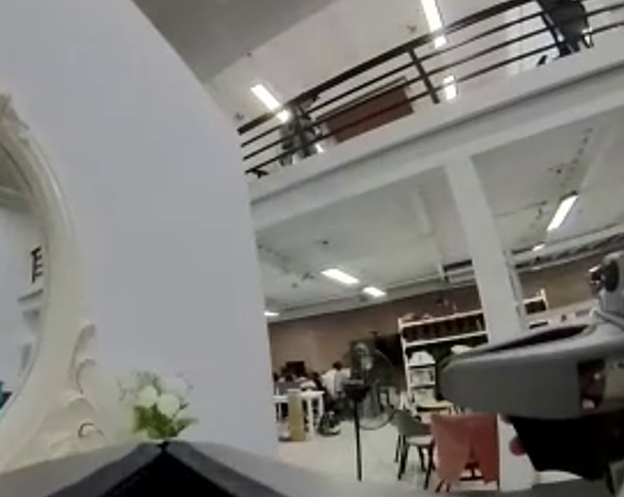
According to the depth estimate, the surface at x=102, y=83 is 73.1 centimeters from the camera.
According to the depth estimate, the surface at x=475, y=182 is 287.3 centimeters from the camera.
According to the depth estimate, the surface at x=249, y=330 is 110.2 centimeters from the camera.
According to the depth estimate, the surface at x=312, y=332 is 673.9 centimeters from the camera.
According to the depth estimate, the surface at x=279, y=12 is 431.7 centimeters from the camera.
